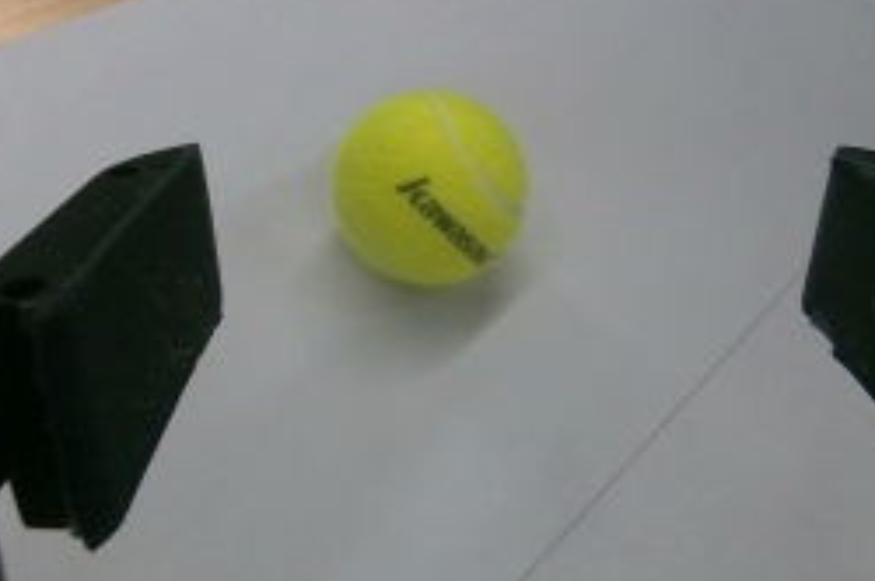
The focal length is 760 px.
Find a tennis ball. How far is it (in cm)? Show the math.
Position in the image: (425, 169)
Edge pixels: (430, 89), (430, 285)
Size in the image = 285 - 89 = 196 px
Physical size ≈ 6.3 cm
Depth = focal length * physical size / size in the image = 760 * 6.3 / 196 = 24.4 cm
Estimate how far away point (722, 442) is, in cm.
25.5
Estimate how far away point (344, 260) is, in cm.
27.8
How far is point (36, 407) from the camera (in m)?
0.070
